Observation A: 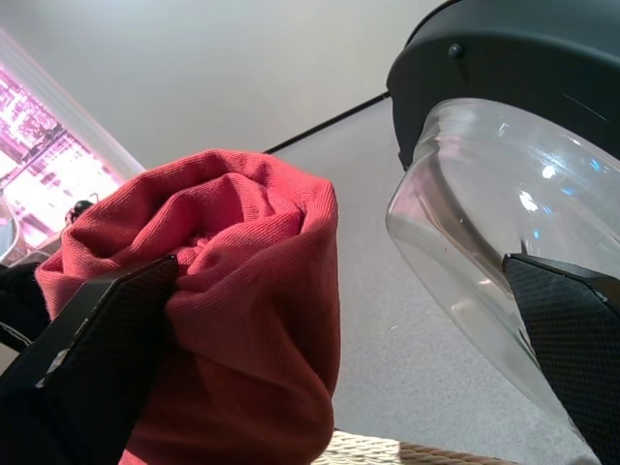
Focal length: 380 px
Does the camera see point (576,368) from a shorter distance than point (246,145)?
yes
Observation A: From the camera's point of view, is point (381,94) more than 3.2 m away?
no
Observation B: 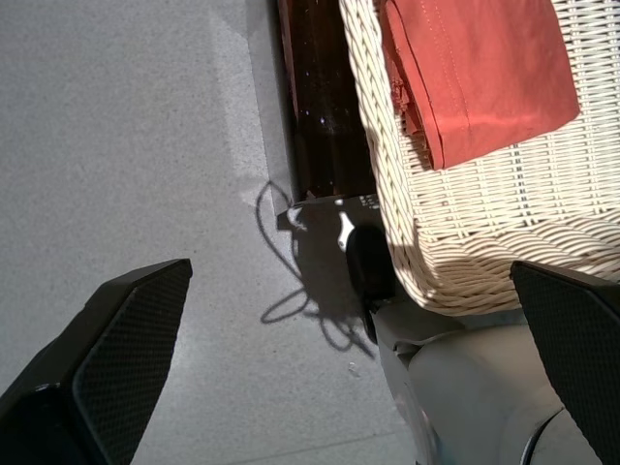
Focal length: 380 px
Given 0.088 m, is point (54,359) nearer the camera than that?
yes
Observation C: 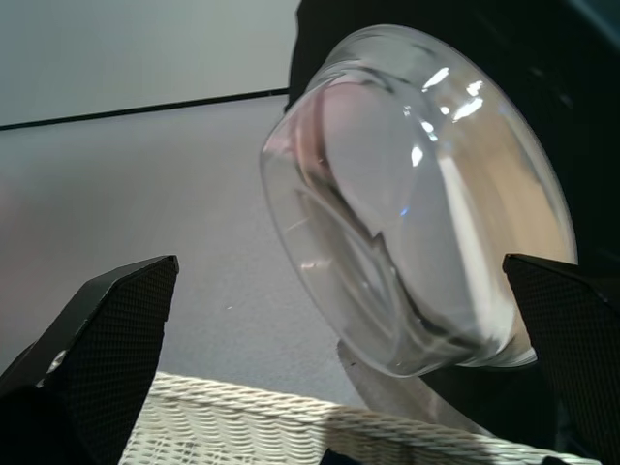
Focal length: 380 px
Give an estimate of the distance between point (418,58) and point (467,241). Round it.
0.11 m
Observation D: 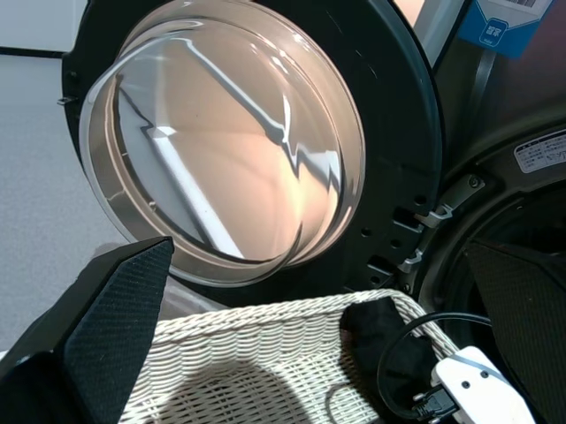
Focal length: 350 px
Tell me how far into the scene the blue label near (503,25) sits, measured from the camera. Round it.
0.26 m
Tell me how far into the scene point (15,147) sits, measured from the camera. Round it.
0.85 m
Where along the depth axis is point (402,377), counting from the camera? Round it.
0.30 m
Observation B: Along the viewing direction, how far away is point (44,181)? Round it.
0.56 m
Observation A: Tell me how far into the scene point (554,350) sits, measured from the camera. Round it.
0.09 m
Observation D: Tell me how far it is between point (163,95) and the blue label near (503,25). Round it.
0.28 m
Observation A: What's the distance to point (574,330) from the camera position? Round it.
0.08 m
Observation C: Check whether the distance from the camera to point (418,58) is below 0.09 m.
no
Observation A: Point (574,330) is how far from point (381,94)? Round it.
1.63 m
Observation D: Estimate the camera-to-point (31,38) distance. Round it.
1.24 m
